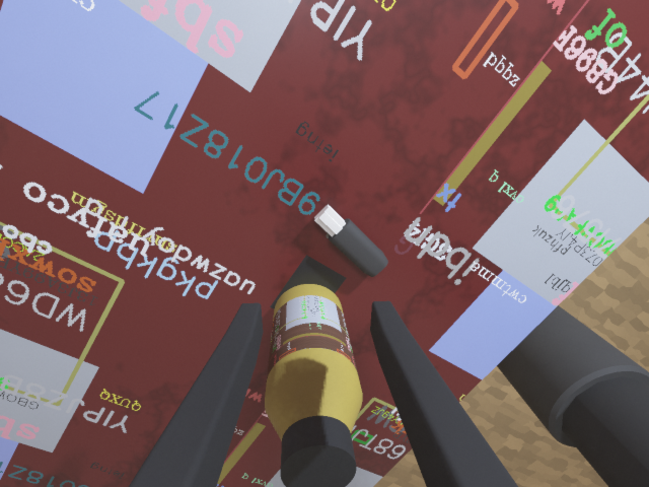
Of the bottle at pixel (312, 389) and the spot at (438, 238), the more distant from the viewpoint is the spot at (438, 238).
Seen from the camera, the plug at pixel (352, 241) lies at a depth of 19.7 cm.
The actual distance between the plug at pixel (352, 241) and the bottle at pixel (312, 389) is close to 8.7 cm.
Of the spot at (136, 432) and the spot at (378, 236), the more distant from the viewpoint is the spot at (136, 432).
The spot at (514, 469) has a depth from the camera of 154.7 cm.
Measured point to point, the spot at (302, 180) and the spot at (378, 236) are 6.1 cm apart.
